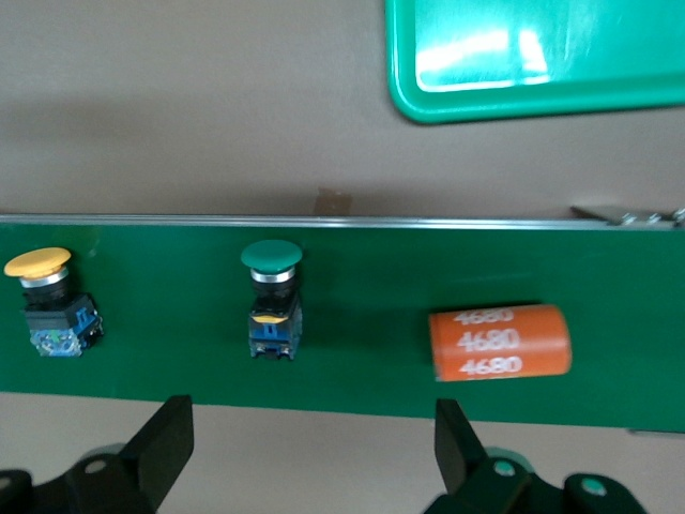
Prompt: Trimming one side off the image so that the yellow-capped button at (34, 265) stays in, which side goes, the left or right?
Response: Right

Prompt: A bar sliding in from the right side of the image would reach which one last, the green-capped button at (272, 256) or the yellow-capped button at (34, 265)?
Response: The yellow-capped button

